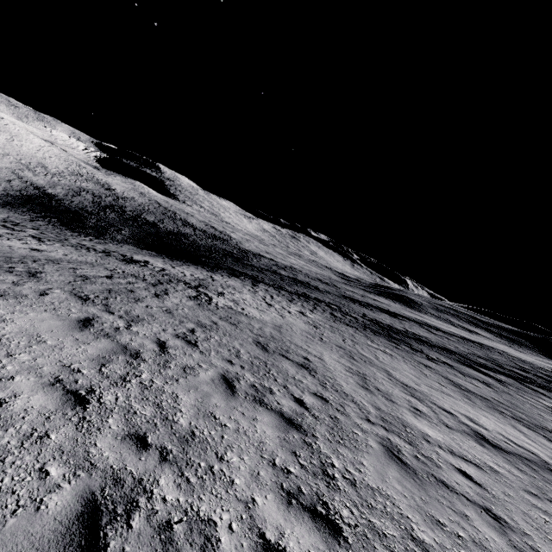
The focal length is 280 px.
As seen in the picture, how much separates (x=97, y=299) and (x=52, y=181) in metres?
88.5

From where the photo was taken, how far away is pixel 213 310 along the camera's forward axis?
550 inches

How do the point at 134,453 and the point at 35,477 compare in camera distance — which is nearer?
the point at 35,477

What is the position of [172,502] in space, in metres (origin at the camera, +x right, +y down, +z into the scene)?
(-1.22, 2.67, 3.26)

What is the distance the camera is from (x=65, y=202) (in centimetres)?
6644

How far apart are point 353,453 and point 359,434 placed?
968 mm

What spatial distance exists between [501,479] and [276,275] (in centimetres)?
4675

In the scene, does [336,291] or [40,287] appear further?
[336,291]

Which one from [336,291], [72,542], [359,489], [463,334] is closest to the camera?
[72,542]

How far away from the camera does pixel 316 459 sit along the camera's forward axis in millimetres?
5008

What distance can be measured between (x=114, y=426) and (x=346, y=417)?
5389 mm

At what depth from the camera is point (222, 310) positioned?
1487 centimetres

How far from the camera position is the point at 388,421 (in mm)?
7871

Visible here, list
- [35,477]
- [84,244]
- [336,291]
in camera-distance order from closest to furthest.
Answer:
[35,477] < [84,244] < [336,291]

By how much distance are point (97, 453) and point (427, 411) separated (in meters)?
10.5

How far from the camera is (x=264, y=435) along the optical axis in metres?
5.15

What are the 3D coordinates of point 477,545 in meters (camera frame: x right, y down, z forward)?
(3.15, 4.22, 4.32)

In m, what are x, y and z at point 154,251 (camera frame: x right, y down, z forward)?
(-21.49, -4.36, 48.94)

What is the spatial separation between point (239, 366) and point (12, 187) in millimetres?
81268

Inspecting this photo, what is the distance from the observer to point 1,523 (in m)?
2.48

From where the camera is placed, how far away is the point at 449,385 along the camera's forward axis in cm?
1533

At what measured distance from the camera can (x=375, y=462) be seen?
5.58m
